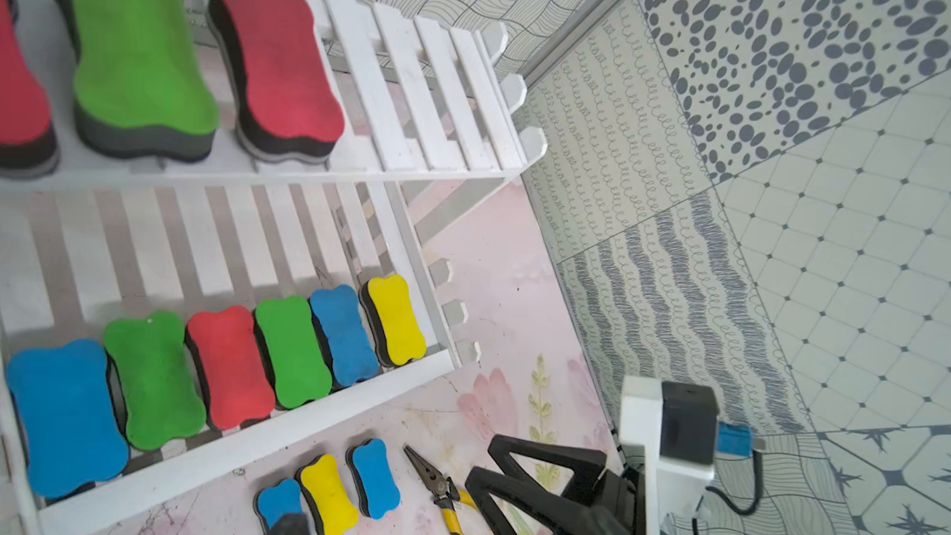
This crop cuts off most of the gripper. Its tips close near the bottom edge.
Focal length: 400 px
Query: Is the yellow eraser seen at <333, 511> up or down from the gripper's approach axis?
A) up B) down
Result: B) down
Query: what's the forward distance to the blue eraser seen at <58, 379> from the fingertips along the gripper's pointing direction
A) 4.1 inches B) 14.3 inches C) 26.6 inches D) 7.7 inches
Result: A) 4.1 inches
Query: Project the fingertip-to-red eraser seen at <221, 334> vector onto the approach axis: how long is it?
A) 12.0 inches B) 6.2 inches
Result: B) 6.2 inches
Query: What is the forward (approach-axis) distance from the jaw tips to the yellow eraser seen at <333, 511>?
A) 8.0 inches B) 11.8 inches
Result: A) 8.0 inches
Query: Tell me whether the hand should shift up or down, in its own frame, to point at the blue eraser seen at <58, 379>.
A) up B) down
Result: B) down
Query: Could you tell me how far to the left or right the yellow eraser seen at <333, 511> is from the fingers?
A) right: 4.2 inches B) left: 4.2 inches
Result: B) left: 4.2 inches
